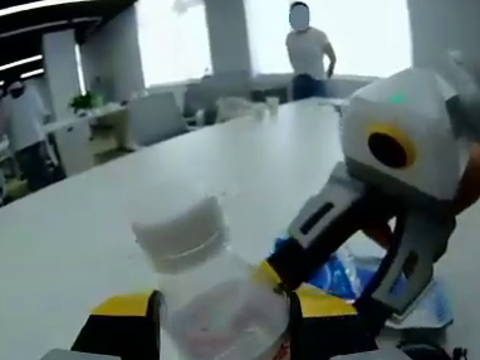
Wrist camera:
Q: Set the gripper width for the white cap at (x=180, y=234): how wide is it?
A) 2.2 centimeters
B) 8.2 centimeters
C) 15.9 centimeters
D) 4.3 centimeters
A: A)
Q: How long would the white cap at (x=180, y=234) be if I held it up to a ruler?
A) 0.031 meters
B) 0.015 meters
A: A)
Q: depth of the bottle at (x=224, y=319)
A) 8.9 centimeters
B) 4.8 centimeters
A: A)
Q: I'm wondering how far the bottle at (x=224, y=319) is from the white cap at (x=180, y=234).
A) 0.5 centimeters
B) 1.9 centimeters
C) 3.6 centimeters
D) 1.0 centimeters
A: C)
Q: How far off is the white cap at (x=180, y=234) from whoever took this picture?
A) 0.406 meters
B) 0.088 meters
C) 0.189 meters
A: B)
